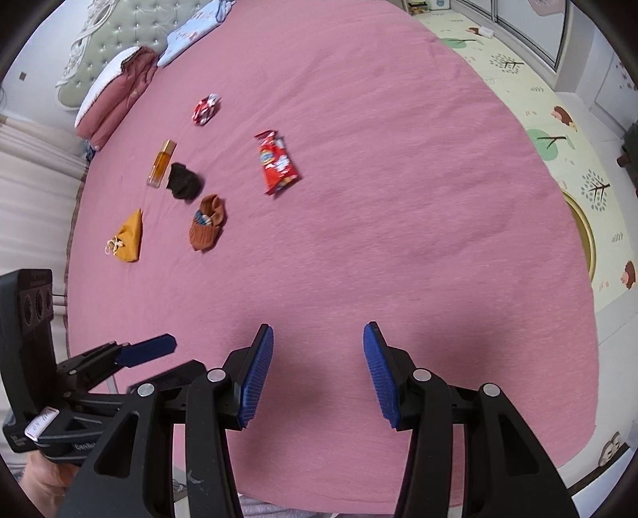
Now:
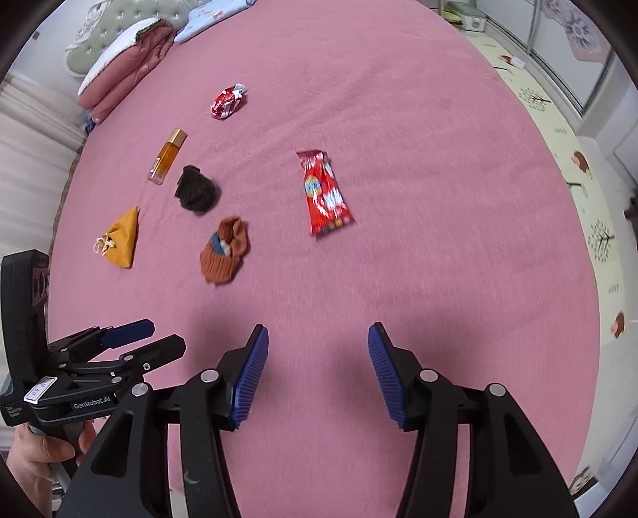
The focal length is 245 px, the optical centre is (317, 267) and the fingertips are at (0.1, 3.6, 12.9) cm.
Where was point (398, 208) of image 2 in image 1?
[335, 161]
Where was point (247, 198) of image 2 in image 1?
[223, 181]
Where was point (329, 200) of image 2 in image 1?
[279, 164]
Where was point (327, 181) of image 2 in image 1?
[277, 151]
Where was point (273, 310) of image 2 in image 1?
[245, 261]
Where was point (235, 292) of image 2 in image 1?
[216, 255]
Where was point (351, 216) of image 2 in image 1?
[298, 173]
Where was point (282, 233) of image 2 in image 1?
[249, 200]
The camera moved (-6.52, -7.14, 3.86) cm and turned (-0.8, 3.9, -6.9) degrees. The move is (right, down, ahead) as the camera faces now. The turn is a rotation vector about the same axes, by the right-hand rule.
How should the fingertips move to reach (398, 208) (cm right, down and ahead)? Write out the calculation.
Match in image 1: (335, 161)
Lens distortion: small
Corrected for the turn = (335, 161) rotated by (0.8, -3.9, 6.9) degrees = (331, 159)
Shift in x = 331 − 398 = -67 px
Pixels from centre = 331 − 317 = 14 px
Depth = (focal length × move right − pixels from centre × move ahead) ÷ shift = (245 × (-6.52) − 14 × 3.86) ÷ (-67) = (-1597.4 − 54.04) ÷ (-67) = -1651.44 ÷ (-67) = 24.6 cm
Right of the camera ≈ 8.6 cm
Down from the camera ≈ -6.3 cm
Offset = (right, down, depth) − fingertips = (8.6, -6.3, 24.6) − (0.1, 3.6, 12.9) = (8.5, -9.9, 11.7) cm
Between the fingers? no
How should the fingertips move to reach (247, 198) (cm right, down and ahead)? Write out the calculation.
Match in image 1: (223, 181)
Lens distortion: too large to triangulate
Depth ≈ 30.7 cm
Right of the camera ≈ -9.3 cm
Down from the camera ≈ -9.2 cm
Offset = (right, down, depth) − fingertips = (-9.3, -9.2, 30.7) − (0.1, 3.6, 12.9) = (-9.4, -12.8, 17.8) cm
Between the fingers? no
